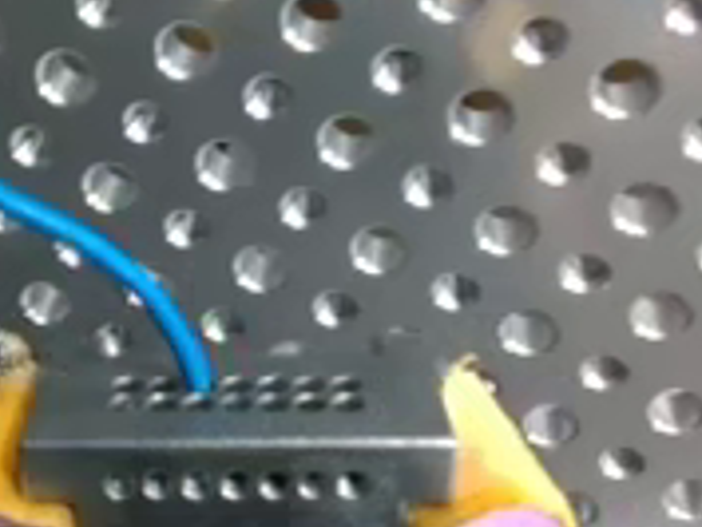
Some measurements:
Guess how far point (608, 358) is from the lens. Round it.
20 cm.
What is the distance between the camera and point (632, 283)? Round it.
19 cm.
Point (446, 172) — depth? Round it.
19 cm.
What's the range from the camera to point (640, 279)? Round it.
19 cm.
